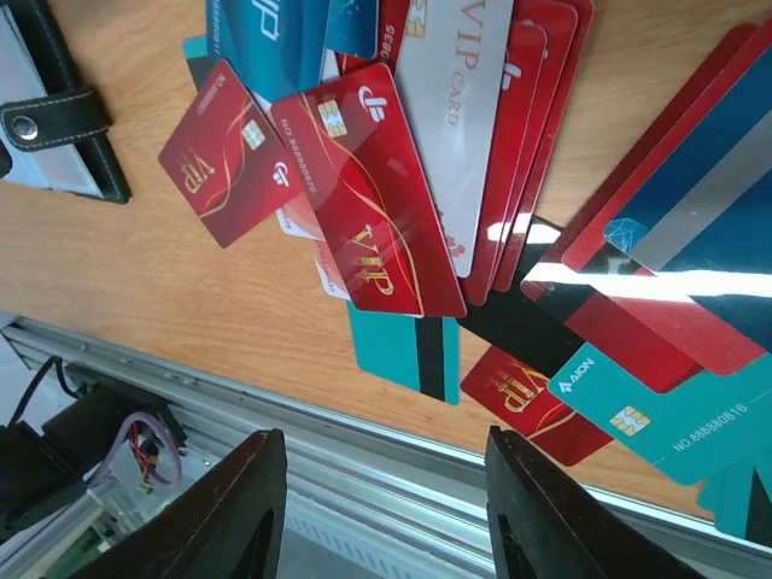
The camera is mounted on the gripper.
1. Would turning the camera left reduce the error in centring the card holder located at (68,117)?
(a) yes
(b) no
(a) yes
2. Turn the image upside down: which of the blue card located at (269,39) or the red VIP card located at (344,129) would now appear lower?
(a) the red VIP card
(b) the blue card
(b) the blue card
